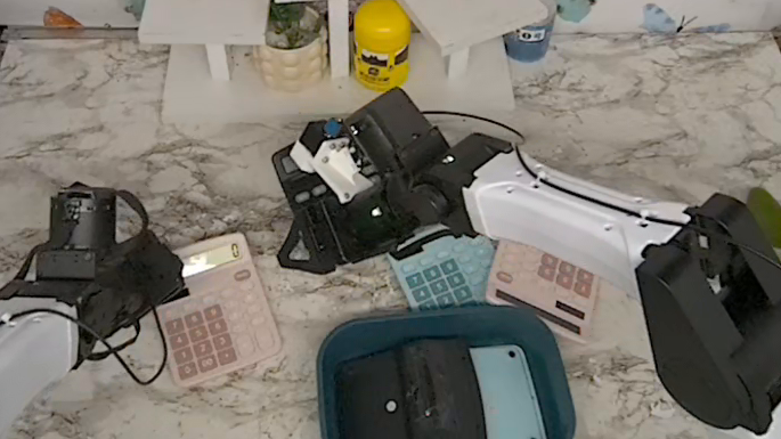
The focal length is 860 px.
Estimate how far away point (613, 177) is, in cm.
107.3
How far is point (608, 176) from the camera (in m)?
1.077
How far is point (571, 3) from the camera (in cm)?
120.7
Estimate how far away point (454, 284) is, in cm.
96.3
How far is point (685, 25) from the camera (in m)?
1.242
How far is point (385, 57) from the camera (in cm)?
108.7
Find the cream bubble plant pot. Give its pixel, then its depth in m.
(293, 55), 1.098 m
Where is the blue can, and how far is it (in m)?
(530, 43), 1.169 m
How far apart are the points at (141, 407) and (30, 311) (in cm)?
32.8
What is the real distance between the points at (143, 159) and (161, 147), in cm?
2.8
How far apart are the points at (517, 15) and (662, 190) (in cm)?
28.7
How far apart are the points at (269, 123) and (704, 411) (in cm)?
69.1
